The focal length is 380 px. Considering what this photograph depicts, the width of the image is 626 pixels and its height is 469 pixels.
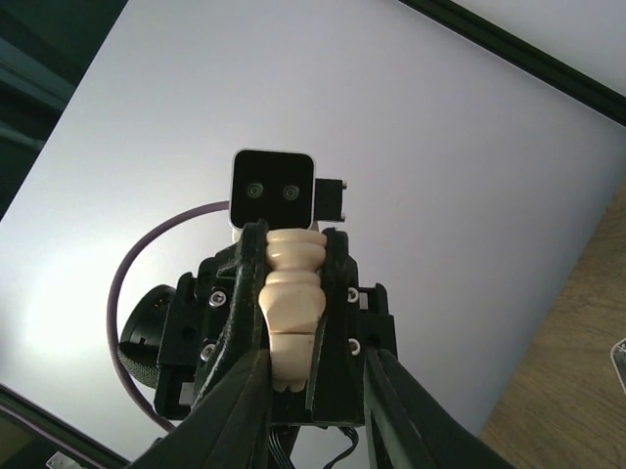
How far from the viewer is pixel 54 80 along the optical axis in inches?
51.90

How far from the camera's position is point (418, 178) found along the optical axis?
0.71m

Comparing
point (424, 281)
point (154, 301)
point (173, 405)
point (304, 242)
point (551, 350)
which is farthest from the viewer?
point (424, 281)

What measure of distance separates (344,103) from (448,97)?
0.20 m

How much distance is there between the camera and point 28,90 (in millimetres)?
1320

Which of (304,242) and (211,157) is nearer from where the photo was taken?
(304,242)

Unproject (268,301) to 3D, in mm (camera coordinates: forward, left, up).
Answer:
(92, 10, -16)

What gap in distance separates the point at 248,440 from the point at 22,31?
69.20 inches

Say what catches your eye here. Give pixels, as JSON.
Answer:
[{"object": "purple cable", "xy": [116, 284]}]

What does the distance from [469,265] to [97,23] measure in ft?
4.73

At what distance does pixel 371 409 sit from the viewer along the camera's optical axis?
3.29 inches

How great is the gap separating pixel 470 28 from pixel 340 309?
0.76 metres

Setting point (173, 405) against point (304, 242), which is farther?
point (173, 405)

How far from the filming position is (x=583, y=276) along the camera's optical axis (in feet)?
1.94

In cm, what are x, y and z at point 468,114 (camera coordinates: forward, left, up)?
(71.0, -29.4, 22.4)

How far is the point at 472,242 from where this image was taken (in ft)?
2.30

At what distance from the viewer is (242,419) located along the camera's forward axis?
0.204ft

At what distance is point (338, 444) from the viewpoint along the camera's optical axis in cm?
69.2
